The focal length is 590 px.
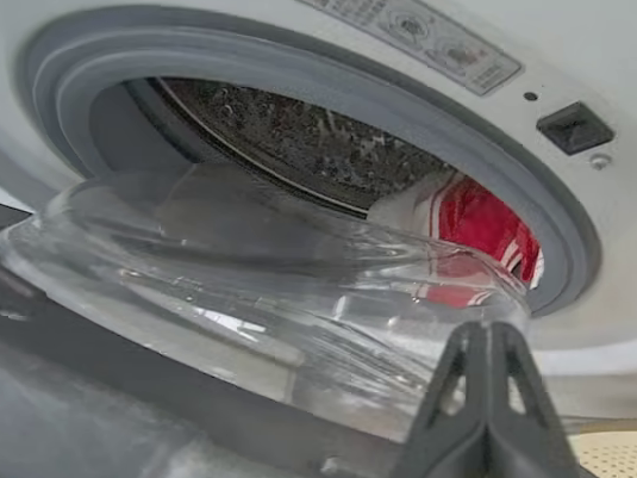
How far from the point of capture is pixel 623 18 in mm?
156

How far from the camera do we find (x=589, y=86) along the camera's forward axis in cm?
18.3

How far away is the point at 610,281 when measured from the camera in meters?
0.281

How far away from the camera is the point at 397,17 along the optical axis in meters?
0.209

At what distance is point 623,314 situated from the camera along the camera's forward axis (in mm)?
305

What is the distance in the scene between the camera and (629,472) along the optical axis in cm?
43.5

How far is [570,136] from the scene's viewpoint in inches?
8.15

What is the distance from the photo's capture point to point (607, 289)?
0.947 ft

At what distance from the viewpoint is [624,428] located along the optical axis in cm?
43.1
